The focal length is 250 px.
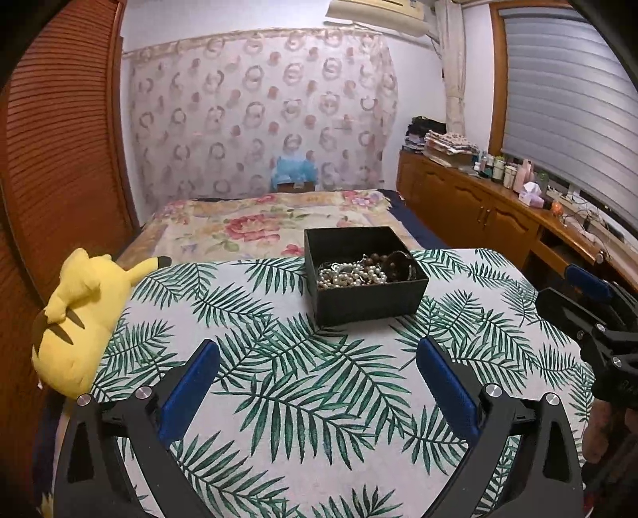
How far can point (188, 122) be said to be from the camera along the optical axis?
1.506m

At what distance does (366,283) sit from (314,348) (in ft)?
0.367

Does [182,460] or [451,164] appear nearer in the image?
[182,460]

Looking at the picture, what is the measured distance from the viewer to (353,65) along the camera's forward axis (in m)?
1.489

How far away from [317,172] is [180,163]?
1.203 meters

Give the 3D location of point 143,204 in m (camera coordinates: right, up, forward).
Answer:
(-1.626, 0.618, 1.789)

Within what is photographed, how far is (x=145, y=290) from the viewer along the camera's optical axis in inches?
11.89

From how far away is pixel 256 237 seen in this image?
1.019 metres

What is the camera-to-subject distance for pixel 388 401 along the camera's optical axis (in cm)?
19.9

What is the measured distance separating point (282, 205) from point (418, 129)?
1452mm

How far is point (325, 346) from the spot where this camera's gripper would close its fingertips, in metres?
0.129

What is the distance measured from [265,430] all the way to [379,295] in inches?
6.87

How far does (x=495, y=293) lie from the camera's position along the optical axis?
319mm

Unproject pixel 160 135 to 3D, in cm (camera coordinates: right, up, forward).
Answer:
(-131.9, 113.0, 149.0)

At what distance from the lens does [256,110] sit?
1.614 meters

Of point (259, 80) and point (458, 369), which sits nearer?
point (458, 369)

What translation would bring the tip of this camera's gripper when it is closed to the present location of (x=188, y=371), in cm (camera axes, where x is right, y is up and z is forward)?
(-5.0, -0.4, -5.1)

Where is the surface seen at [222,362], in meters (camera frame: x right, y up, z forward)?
(-0.099, -0.094, 0.226)

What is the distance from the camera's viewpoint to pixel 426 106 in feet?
5.737

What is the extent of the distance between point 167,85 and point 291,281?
83.86 inches

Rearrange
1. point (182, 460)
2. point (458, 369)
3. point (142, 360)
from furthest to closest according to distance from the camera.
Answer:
point (142, 360) → point (182, 460) → point (458, 369)

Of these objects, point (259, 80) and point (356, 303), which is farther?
point (259, 80)

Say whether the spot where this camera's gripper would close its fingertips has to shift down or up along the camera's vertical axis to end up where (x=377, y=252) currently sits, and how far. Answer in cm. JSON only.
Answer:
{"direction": "up", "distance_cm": 6.2}

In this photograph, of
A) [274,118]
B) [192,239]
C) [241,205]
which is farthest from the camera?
[274,118]

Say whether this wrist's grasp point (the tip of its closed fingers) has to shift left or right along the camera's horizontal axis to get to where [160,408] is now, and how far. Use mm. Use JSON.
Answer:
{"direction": "left", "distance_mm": 51}

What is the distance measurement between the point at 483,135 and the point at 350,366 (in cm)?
210.9

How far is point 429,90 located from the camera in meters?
1.647
